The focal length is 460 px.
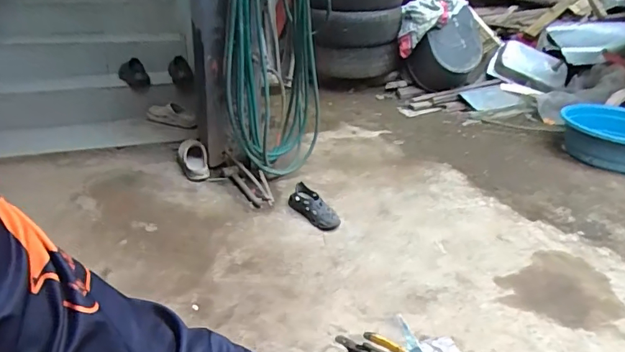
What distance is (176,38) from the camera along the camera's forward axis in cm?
237.4

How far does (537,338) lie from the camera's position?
1438mm

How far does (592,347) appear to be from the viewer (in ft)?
4.647

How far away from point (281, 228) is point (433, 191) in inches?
33.67

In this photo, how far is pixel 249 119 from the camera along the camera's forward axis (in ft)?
7.164

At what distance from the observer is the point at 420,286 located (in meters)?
1.618

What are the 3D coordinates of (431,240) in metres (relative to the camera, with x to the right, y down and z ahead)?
(0.485, 0.262, 1.881)

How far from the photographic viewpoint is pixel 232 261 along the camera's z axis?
5.391 feet

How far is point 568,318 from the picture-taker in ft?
4.978

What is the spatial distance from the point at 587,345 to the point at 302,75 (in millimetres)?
2094

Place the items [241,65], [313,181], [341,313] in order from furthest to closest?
[313,181], [241,65], [341,313]

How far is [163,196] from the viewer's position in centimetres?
192.4

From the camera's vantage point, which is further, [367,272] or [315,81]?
[315,81]

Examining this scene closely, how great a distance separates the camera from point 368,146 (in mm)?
2803

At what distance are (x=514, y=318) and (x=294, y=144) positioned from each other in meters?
1.235

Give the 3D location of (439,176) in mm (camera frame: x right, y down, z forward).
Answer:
(679, 2, 2468)

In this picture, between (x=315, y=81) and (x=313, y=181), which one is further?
(x=315, y=81)

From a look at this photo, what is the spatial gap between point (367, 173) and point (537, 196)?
0.875 metres

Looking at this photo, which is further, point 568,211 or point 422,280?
point 568,211

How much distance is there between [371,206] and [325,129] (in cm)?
95.7

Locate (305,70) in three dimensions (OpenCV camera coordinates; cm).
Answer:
(-4.4, -64.1, 281.0)

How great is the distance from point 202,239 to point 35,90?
140.7cm

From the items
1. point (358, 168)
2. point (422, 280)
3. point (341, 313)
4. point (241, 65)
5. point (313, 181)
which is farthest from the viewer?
point (358, 168)
